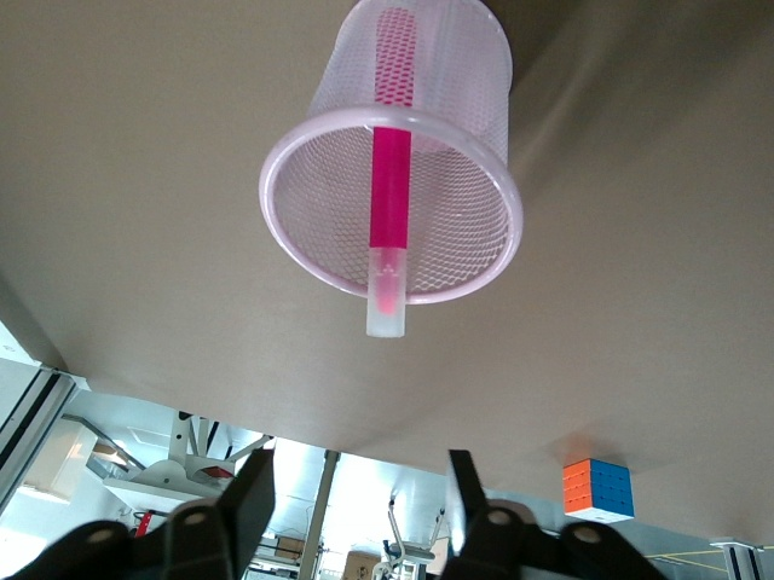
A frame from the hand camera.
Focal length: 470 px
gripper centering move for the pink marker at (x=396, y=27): Right 0.012 m, up 0.150 m.
